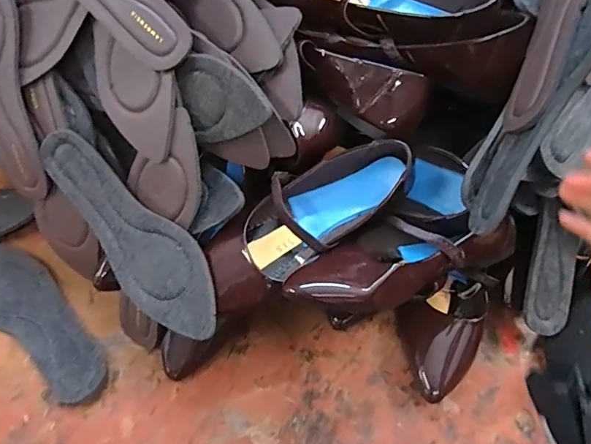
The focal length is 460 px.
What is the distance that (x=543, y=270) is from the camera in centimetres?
48.3

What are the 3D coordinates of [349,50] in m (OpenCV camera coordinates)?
(0.052, -0.170, 0.436)

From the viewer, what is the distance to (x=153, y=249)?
445mm

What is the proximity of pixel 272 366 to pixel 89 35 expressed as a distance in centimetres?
38.3

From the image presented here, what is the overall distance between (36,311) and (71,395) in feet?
0.378

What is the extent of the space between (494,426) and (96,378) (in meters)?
0.405

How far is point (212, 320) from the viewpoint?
407 mm

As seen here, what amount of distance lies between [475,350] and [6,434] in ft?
1.571

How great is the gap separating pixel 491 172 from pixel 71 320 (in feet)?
1.540

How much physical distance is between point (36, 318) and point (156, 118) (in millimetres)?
282

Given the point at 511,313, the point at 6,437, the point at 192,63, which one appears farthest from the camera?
the point at 511,313

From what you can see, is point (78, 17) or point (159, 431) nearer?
point (78, 17)

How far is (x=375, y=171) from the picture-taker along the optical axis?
47.8cm

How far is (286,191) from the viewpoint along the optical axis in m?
0.469

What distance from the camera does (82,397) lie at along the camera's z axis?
0.472 m

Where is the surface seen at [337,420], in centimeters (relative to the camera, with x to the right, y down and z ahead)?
(4.2, 19.5, 47.4)

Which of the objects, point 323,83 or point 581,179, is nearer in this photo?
point 581,179

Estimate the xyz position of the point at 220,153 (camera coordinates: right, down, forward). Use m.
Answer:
(-0.074, -0.070, 0.445)

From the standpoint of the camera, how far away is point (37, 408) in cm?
47.8

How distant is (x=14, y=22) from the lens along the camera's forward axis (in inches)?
16.52

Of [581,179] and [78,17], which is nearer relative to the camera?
[581,179]

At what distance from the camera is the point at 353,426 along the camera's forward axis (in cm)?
47.1

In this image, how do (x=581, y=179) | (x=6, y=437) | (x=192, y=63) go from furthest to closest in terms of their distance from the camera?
(x=6, y=437) > (x=192, y=63) > (x=581, y=179)
